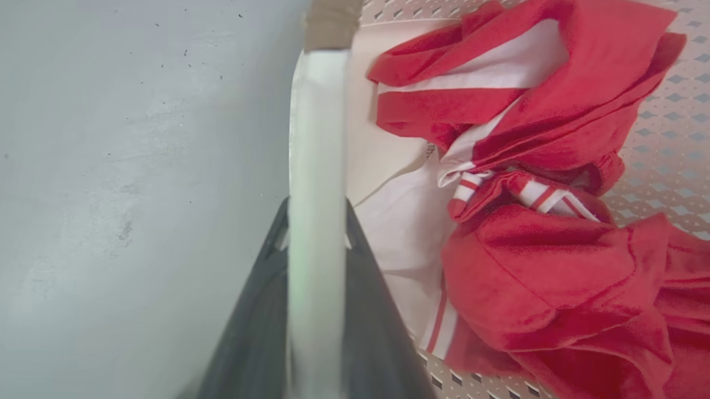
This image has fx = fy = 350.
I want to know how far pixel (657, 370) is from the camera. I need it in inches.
The depth is 7.6 in.
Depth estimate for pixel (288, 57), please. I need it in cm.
The depth is 30.2 cm.
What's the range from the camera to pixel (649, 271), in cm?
About 20.1 cm.
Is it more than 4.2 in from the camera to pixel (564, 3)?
Yep.
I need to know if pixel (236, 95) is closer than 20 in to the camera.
Yep.
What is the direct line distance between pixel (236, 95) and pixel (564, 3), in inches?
The distance is about 9.9 in.
